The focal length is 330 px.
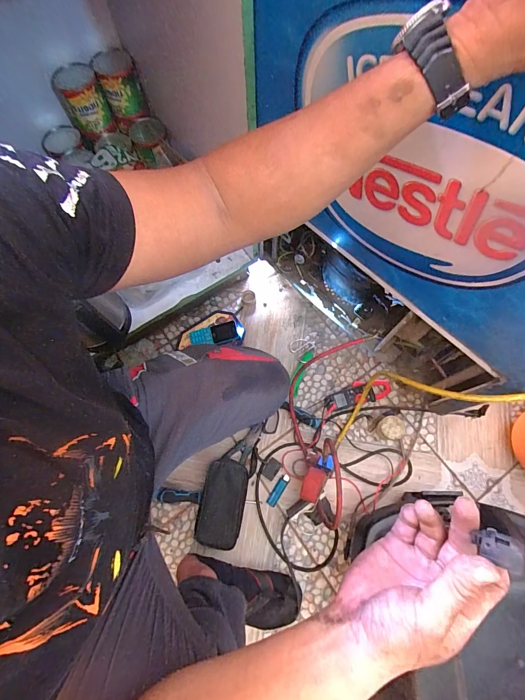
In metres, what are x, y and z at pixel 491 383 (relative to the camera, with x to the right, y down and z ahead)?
(0.392, 0.058, 0.565)

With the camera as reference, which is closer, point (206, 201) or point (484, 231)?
point (206, 201)

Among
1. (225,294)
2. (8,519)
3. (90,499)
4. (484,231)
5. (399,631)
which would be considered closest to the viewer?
(8,519)

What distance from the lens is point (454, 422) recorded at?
851 mm

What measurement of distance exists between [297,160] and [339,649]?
0.405m

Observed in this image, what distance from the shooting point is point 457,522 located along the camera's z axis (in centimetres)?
26.5

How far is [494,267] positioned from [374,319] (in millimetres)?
424

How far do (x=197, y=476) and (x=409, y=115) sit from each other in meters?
0.813

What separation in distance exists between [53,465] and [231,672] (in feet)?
0.751

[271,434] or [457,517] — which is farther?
[271,434]

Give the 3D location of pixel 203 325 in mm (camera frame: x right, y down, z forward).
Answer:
(-158, -66, 883)

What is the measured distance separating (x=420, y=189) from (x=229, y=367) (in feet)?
1.382

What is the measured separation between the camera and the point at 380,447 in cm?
84.2

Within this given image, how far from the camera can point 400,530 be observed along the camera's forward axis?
12.34 inches

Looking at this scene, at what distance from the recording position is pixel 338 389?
89.8 cm

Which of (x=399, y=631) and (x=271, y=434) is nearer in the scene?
(x=399, y=631)

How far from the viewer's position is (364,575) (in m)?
0.289

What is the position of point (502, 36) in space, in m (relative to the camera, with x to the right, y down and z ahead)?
(0.161, -0.210, 0.221)

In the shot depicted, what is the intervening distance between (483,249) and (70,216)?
0.443 meters

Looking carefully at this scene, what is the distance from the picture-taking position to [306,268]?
0.885 m

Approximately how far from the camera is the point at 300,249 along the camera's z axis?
0.879m

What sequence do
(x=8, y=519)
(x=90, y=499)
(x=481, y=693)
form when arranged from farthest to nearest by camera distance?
1. (x=481, y=693)
2. (x=90, y=499)
3. (x=8, y=519)

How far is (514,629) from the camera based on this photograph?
497 mm
